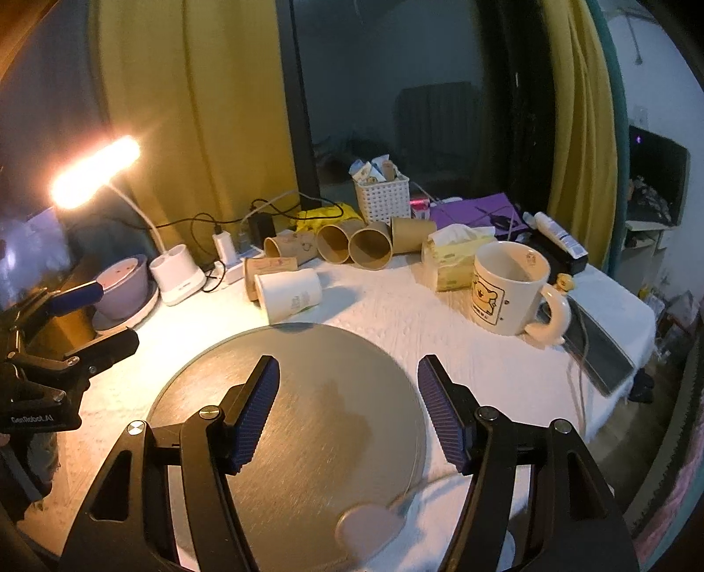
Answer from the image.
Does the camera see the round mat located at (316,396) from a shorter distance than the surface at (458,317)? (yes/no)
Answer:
yes
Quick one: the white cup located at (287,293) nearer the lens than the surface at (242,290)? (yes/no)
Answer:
yes
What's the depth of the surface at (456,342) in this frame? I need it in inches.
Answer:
roughly 11.7 inches
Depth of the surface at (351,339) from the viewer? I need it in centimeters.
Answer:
roughly 32.5 centimeters
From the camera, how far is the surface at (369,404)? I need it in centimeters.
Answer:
roughly 24.7 centimeters
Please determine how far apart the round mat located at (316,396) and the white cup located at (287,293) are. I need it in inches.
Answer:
roughly 5.6 inches
